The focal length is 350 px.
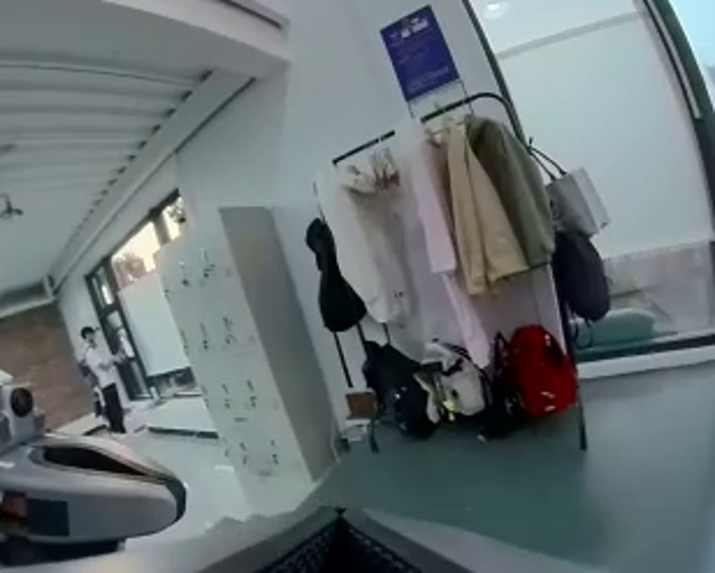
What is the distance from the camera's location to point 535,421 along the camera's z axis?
1528 millimetres

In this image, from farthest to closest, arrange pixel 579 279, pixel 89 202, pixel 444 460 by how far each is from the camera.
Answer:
pixel 89 202 > pixel 444 460 > pixel 579 279

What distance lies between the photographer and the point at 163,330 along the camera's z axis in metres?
4.019

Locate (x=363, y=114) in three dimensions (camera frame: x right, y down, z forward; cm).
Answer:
(3.6, -95.2, 190.4)

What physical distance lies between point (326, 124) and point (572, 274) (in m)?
1.547

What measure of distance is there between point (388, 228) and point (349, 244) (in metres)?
0.296

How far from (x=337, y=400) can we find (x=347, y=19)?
94.78 inches

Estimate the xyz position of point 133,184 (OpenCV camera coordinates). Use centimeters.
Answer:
(-208.6, -101.7, 299.4)

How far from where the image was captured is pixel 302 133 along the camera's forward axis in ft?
6.945

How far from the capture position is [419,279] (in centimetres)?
187.1

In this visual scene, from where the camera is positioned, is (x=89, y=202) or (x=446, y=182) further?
(x=89, y=202)

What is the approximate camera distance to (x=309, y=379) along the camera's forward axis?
2.325 metres

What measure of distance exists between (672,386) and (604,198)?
3.290 ft

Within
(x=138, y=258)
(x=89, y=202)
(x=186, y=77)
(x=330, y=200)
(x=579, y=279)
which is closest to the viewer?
(x=579, y=279)

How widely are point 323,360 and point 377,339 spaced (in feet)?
1.862

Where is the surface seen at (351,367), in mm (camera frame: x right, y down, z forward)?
(-35, 497, 2131)

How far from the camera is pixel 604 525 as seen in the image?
0.818m

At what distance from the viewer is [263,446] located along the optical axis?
2252mm

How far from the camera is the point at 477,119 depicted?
4.435 feet

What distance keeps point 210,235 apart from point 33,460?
2131mm

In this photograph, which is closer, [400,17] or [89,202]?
[400,17]

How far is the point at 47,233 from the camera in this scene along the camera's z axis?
341.6cm

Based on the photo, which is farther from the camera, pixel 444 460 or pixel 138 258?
pixel 138 258
